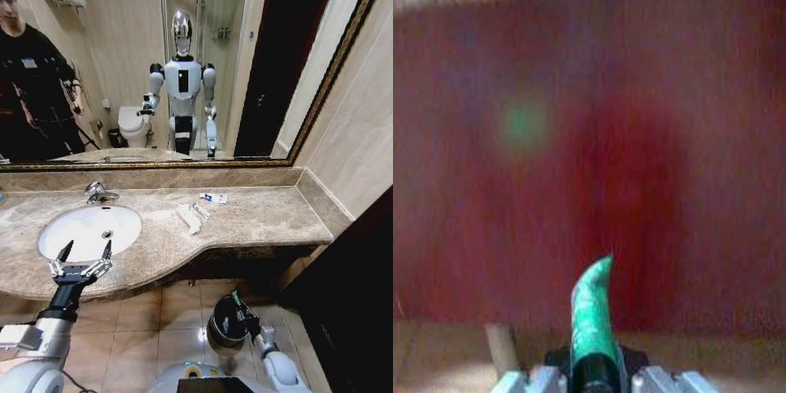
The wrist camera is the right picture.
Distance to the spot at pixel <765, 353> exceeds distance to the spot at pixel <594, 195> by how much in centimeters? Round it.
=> 28cm
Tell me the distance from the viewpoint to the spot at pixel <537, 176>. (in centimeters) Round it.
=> 46cm
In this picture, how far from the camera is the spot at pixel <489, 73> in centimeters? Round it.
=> 41cm
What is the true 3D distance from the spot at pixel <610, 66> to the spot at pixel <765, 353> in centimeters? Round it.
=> 56cm
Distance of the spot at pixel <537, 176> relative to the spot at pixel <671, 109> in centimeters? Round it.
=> 16cm
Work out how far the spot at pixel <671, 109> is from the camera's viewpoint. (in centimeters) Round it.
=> 42cm
